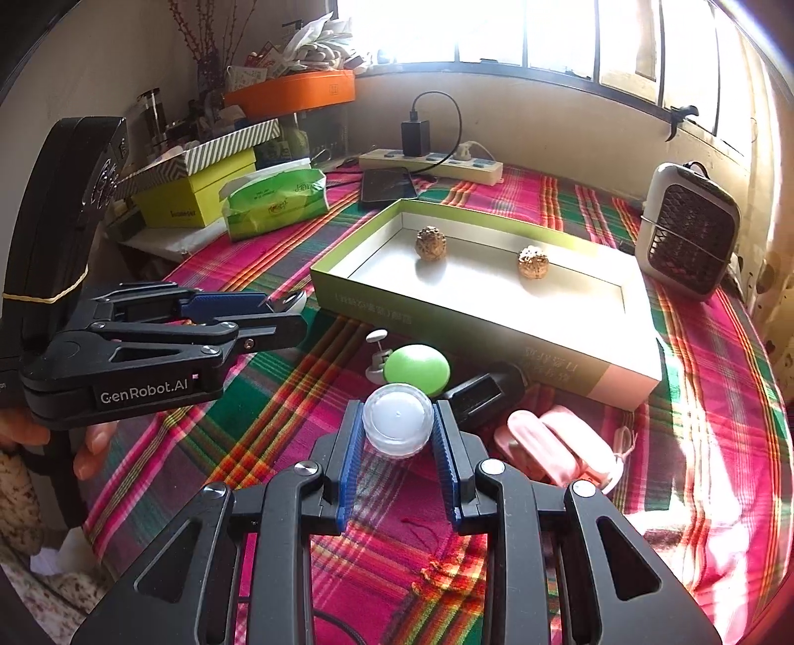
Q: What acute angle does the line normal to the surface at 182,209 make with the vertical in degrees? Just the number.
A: 90
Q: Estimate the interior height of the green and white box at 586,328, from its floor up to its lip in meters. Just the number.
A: 0.034
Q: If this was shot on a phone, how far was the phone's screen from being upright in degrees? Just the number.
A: 44
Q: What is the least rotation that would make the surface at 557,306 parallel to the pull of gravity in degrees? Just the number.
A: 89
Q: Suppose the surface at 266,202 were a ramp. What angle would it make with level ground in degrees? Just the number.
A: 43
